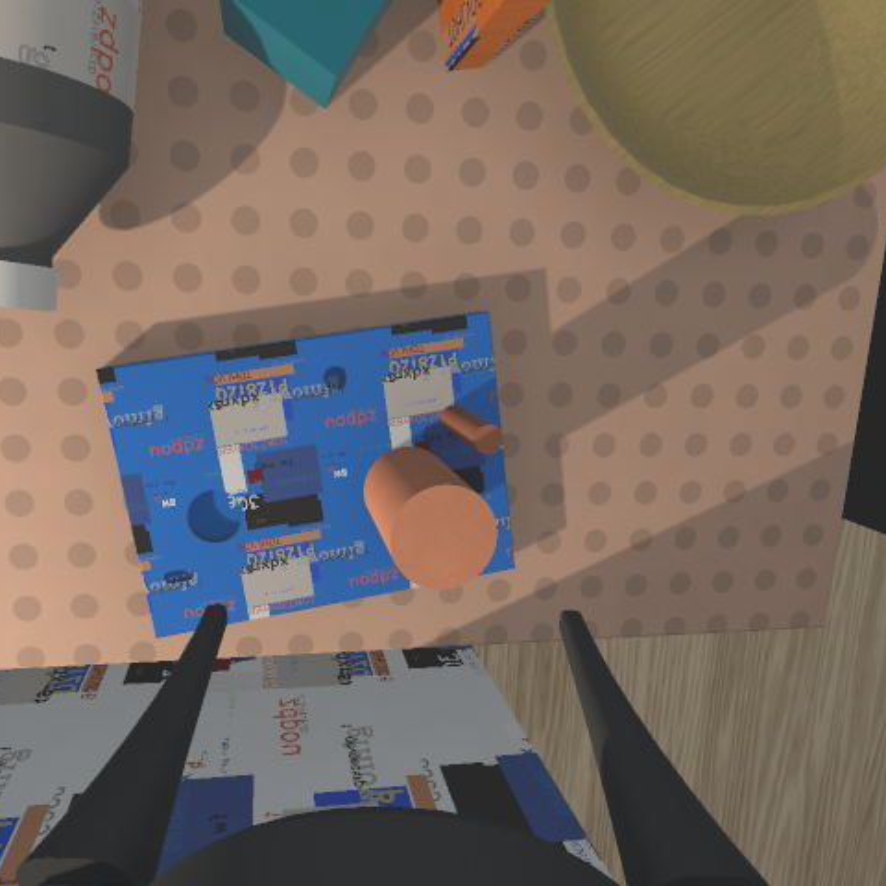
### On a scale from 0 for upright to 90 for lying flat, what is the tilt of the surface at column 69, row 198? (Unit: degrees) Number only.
25

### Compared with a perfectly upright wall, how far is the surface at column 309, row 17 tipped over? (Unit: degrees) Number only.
90

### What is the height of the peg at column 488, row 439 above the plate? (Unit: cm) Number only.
4.3

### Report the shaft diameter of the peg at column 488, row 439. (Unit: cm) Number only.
1.0

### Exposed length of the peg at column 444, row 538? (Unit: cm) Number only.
5.7

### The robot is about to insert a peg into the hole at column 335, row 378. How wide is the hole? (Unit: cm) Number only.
0.9

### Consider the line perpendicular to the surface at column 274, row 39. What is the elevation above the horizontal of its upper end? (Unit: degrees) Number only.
1

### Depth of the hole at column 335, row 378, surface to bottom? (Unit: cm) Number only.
0.6

